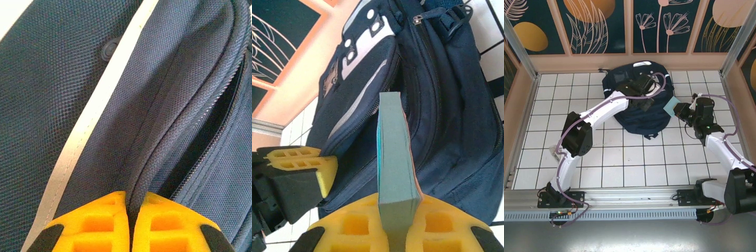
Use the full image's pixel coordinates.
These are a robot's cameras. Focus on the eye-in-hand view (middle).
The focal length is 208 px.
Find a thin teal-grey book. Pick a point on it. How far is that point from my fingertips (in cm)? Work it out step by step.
Where the fingertips would meet: at (396, 204), depth ≈ 9.3 cm
Thin teal-grey book: at (394, 152), depth ≈ 7.7 cm
Ahead = object depth − fingertip depth = 7.7 − 9.3 = -1.6 cm
Right of the fingertips ≈ -0.1 cm
Down from the fingertips ≈ -2.5 cm
Distance = √(ahead² + right² + down²) = √((-1.6)² + (-0.1)² + (-2.5)²) = 3.0 cm
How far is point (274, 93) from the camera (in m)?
0.674
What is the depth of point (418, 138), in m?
0.190
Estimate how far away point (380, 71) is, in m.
0.216
